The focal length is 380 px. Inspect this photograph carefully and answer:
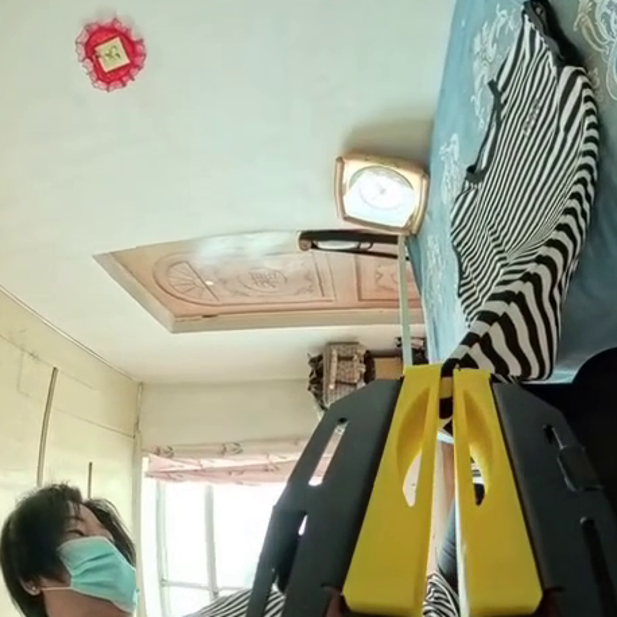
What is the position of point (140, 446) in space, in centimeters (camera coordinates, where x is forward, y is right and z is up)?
(333.1, -163.4, -117.4)

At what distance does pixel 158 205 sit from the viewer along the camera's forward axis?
151.9 cm

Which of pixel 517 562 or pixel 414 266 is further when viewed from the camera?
pixel 414 266

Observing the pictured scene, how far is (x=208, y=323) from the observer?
2550 millimetres

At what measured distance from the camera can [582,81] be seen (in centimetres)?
24.0

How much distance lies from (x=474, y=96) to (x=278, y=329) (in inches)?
78.10

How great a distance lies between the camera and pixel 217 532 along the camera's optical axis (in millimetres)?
3091

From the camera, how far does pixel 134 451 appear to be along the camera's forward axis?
332.8cm

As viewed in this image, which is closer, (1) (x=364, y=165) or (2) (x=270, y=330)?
(1) (x=364, y=165)

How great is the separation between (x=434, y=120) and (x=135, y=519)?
376.5cm

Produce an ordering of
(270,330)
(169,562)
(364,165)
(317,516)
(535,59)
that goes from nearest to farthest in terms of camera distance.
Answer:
(317,516)
(535,59)
(364,165)
(270,330)
(169,562)

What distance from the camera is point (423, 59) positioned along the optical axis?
88.9 centimetres

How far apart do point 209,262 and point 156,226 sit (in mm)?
396

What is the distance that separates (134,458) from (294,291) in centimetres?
239.4

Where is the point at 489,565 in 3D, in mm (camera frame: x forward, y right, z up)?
(51, 29, -45)

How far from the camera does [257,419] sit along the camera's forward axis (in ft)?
10.481

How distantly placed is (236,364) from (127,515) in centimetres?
176.9

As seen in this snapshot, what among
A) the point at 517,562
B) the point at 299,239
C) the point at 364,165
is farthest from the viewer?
the point at 299,239

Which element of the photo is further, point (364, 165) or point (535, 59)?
point (364, 165)

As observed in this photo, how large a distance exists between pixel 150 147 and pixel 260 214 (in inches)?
19.92

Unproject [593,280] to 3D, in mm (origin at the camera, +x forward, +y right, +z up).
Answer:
(262, 239, 34)

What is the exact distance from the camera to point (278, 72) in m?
0.994

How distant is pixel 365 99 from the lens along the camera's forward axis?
1038mm
